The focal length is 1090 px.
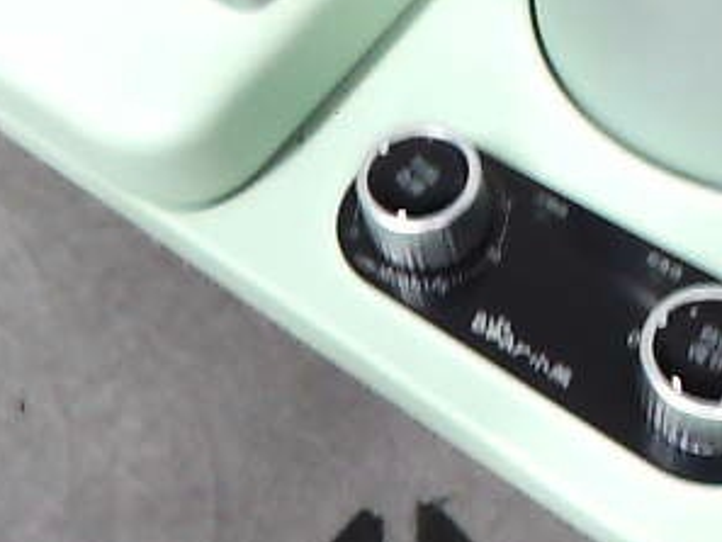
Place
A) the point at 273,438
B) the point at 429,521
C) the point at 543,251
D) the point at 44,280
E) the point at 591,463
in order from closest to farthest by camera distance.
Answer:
the point at 429,521, the point at 591,463, the point at 543,251, the point at 273,438, the point at 44,280

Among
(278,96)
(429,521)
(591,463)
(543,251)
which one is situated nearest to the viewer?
(429,521)

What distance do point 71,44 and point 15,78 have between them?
0.064 feet

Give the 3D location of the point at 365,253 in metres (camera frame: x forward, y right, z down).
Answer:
(0.292, 0.001, -0.005)

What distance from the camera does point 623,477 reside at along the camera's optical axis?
0.820 ft

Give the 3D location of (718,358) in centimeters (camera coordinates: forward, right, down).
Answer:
(24.2, 8.0, 2.0)

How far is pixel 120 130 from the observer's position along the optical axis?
0.30 metres

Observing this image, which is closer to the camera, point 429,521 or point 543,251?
point 429,521

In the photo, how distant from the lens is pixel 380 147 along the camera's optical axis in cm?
28.6

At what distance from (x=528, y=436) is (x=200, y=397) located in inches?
4.91

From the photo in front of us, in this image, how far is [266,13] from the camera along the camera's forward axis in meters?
0.30

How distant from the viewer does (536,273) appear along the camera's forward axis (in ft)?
0.92

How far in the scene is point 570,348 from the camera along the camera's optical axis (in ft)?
0.88

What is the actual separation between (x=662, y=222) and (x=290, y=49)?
0.11 metres

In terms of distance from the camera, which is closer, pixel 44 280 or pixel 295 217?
pixel 295 217

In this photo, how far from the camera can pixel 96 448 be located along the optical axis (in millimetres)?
344

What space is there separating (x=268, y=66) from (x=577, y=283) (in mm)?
101

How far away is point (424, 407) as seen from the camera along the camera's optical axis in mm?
275

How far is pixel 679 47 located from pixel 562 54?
52 millimetres

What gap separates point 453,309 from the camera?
0.918ft

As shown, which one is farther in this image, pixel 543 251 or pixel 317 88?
pixel 317 88

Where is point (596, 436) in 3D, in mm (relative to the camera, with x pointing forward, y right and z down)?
(256, 55, 39)

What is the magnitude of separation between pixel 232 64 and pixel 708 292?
0.450 feet
